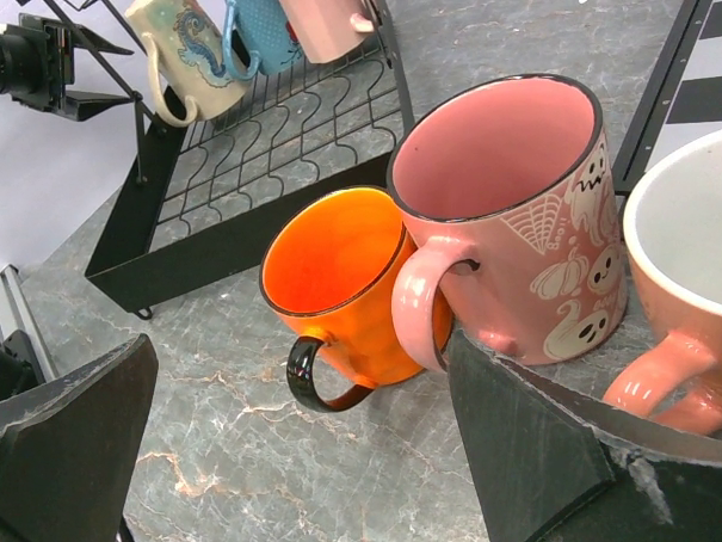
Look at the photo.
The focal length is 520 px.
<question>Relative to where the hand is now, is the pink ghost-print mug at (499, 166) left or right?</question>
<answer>Right.</answer>
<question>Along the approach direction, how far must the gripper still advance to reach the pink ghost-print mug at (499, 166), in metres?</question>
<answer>Roughly 0.127 meters.</answer>
